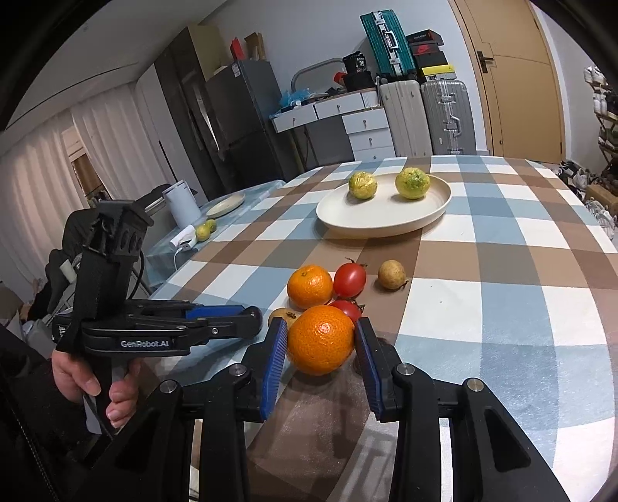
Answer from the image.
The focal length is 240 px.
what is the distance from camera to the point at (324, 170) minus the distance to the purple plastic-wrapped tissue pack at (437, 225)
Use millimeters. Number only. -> no purple plastic-wrapped tissue pack in this image
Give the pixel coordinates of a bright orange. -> (321, 340)
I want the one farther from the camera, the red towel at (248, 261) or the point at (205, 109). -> can't see any red towel
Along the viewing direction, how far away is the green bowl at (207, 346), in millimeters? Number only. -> not visible
